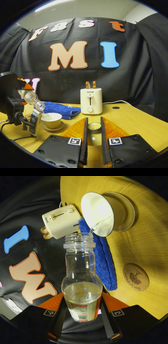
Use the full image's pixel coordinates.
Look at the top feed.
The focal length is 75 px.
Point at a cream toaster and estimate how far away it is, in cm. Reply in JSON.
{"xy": [91, 101], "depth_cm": 41.0}
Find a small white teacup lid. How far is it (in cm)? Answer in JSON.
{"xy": [94, 126], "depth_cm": 11.8}
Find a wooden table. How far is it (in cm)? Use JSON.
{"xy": [137, 123], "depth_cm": 24.8}
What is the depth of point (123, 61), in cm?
62.9
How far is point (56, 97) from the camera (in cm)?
68.5
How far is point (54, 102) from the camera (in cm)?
68.8
